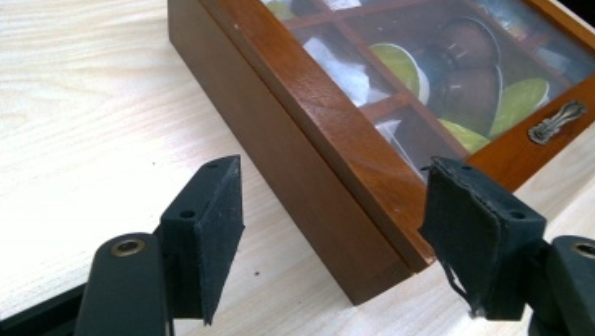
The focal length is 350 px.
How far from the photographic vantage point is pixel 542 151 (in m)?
0.17

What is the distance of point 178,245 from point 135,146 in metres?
0.12

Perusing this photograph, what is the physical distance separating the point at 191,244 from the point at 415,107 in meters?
0.14

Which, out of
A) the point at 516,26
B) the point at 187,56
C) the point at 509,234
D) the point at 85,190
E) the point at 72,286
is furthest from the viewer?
the point at 516,26

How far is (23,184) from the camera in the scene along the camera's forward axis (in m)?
0.15

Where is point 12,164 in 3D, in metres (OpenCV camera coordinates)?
(-0.126, -0.001, 0.157)

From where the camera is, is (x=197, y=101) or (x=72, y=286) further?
(x=197, y=101)

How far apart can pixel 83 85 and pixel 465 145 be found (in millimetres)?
199

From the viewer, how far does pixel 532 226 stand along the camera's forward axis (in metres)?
0.07

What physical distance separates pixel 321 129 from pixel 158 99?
0.355ft

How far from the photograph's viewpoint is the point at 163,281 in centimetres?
5.9

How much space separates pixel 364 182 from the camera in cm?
12.7

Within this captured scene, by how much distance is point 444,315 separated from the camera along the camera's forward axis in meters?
0.17

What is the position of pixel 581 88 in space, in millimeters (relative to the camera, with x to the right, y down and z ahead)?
(172, -48, 208)

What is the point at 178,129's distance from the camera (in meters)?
0.19

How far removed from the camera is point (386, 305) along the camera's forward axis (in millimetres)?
167

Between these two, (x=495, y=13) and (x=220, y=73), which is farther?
(x=495, y=13)

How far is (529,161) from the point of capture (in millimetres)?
159

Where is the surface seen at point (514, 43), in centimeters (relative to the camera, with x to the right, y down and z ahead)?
(14.9, -8.6, 23.7)

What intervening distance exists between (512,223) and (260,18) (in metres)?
0.14

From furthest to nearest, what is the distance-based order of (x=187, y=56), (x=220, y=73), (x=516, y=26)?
(x=516, y=26) > (x=187, y=56) > (x=220, y=73)

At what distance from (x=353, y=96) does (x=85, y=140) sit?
0.13m
